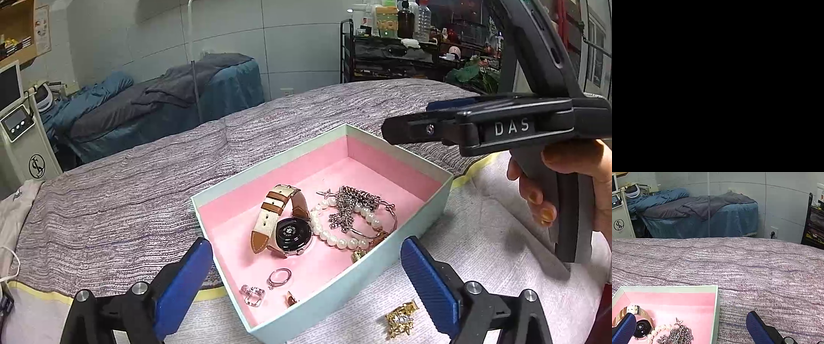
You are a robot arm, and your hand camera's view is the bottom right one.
From the camera's viewpoint, the farther of the grey-purple knitted blanket at <781, 284> and the watch at <643, 327> is the grey-purple knitted blanket.
As far as I can tell, the spot at <702, 330> is 7.4 in from the camera.
Of the spot at <774, 281> and the spot at <645, 215>, the camera is closer to the spot at <774, 281>.
Subtracting the depth of the spot at <778, 262> from that of the spot at <788, 237> gives 35.1 in.
The camera sees the spot at <762, 181> at a depth of 44.4 in.
The spot at <765, 173> appears at a camera distance of 42.0 in.
